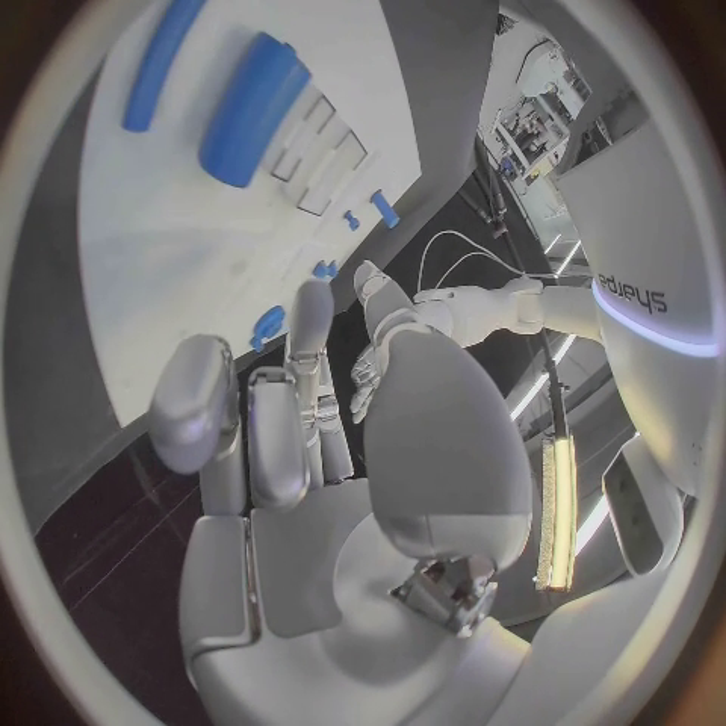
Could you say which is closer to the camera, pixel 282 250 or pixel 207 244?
pixel 207 244

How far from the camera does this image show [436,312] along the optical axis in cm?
35.6

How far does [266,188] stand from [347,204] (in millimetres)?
119

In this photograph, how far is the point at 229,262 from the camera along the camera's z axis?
155 millimetres

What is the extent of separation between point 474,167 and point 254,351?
2.541 ft

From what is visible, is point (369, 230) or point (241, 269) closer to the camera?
point (241, 269)

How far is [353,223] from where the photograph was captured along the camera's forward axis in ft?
0.75

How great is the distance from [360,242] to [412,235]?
1.288 ft

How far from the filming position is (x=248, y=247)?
16.2 centimetres

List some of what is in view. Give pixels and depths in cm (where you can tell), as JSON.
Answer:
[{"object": "board", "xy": [197, 257], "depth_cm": 12.1}, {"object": "cylinder", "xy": [253, 111]}]

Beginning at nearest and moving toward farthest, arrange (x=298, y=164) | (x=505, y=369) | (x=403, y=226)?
(x=298, y=164)
(x=403, y=226)
(x=505, y=369)

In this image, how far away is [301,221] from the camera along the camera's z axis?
19.1 cm

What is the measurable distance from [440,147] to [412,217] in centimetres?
23.3

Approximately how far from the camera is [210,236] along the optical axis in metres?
0.12

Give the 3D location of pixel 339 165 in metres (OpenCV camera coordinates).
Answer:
(-0.013, -0.129, 0.137)

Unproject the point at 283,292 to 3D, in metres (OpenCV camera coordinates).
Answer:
(-0.107, -0.084, 0.288)

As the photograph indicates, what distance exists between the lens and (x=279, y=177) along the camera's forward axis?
0.376 feet

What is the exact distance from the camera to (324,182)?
0.14m
